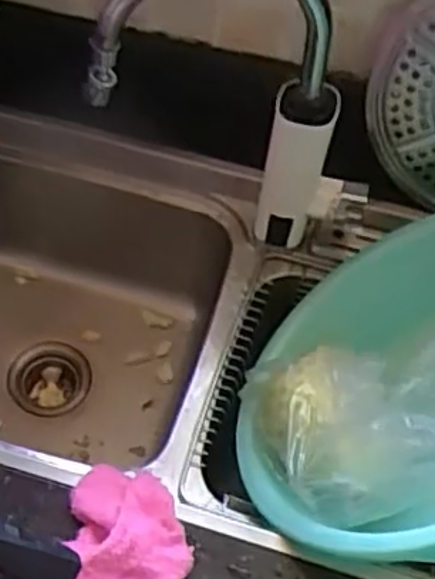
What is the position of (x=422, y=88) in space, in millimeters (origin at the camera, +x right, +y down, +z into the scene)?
(196, -190, 847)

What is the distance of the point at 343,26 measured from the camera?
0.836 m

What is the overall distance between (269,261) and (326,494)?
0.315 meters

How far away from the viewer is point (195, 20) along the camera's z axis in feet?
2.902

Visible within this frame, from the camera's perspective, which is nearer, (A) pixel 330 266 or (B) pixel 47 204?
(A) pixel 330 266

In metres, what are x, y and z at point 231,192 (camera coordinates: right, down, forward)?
(0.014, -0.108, 0.965)

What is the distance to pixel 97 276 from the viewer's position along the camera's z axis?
1.091 meters

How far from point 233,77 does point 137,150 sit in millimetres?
145

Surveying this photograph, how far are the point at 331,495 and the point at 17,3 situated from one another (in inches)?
24.26

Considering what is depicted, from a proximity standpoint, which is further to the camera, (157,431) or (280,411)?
(157,431)

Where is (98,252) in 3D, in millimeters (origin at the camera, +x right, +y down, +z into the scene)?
(-154, -46, 1064)

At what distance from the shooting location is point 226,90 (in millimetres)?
916

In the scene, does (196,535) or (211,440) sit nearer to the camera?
(196,535)

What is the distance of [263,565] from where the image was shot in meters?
0.712

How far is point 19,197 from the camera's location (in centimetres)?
102.8

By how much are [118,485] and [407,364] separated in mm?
301

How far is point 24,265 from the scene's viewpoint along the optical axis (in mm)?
1109

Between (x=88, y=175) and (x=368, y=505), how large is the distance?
0.523 metres

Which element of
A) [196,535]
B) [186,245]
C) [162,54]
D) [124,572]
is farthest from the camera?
[186,245]

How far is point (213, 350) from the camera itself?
2.912 ft

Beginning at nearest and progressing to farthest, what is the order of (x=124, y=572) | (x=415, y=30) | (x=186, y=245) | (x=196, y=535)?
(x=124, y=572) → (x=196, y=535) → (x=415, y=30) → (x=186, y=245)

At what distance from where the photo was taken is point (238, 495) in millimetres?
801

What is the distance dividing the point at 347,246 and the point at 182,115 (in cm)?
23.5
